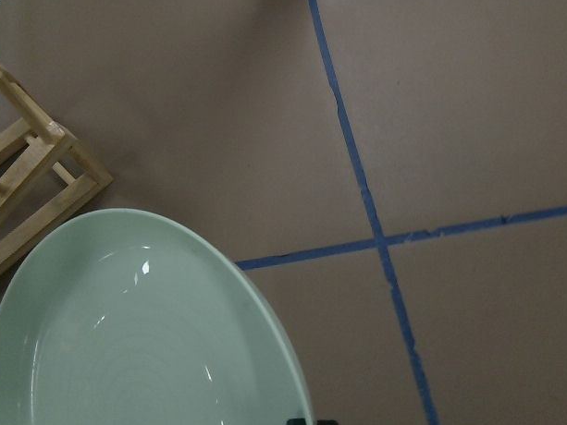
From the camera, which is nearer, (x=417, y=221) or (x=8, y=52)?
(x=417, y=221)

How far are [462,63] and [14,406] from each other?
536 mm

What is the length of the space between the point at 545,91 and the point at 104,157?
0.504 metres

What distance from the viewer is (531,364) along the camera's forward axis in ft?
1.268

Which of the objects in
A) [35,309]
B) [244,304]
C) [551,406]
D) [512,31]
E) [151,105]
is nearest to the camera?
[244,304]

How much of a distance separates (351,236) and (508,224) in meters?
0.159

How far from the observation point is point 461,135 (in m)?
0.473

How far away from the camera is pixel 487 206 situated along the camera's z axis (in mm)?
441

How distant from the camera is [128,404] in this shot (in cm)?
20.6

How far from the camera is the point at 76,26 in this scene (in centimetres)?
53.0

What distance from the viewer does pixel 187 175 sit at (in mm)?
456

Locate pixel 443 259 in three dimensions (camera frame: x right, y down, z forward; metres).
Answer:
(0.157, 0.046, 0.421)

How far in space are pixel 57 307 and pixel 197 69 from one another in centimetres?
35.6

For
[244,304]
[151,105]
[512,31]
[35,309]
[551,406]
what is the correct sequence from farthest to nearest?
[512,31], [151,105], [551,406], [35,309], [244,304]

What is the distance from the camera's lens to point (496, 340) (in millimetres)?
394

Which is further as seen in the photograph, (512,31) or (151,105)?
(512,31)

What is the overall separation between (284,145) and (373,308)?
194 mm

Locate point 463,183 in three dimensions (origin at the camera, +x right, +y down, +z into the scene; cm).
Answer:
(18.9, -3.1, 45.1)

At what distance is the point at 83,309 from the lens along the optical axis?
22.1 cm

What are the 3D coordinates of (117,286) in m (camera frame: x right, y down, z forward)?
(-0.083, 0.037, 0.215)

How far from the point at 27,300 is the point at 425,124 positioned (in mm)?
414

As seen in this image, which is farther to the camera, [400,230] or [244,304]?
[400,230]

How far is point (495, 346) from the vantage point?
1.288 feet
